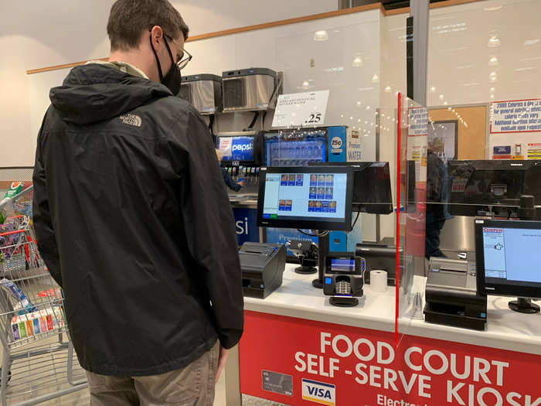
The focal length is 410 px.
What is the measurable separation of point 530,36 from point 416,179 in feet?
8.13

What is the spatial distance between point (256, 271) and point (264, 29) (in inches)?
176

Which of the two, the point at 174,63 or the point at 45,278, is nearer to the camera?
the point at 174,63

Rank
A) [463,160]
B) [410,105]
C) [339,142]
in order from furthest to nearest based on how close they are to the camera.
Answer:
[339,142], [463,160], [410,105]

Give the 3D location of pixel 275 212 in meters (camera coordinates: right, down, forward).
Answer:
(0.03, 0.05, 2.14)

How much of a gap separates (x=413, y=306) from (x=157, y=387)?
1.17 metres

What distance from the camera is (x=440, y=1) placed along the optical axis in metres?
4.85

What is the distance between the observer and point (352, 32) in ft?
16.0

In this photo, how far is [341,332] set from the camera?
1857mm

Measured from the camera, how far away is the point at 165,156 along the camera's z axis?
110 centimetres

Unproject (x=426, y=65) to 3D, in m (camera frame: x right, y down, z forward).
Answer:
(0.90, -0.80, 2.37)

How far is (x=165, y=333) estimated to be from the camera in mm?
1104

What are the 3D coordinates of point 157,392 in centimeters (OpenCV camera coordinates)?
(-32, 54, 117)

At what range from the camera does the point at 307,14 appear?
5672mm

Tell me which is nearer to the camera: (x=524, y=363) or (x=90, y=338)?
(x=90, y=338)

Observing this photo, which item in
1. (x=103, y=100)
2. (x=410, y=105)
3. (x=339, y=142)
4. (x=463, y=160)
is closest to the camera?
(x=103, y=100)

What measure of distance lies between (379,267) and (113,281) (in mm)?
1465

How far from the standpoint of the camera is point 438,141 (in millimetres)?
2857

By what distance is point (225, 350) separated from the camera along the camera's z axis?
129 cm

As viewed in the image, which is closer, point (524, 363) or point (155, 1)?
point (155, 1)

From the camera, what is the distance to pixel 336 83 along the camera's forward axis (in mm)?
5059

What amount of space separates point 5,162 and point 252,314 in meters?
7.81

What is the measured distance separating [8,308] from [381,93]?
164 inches
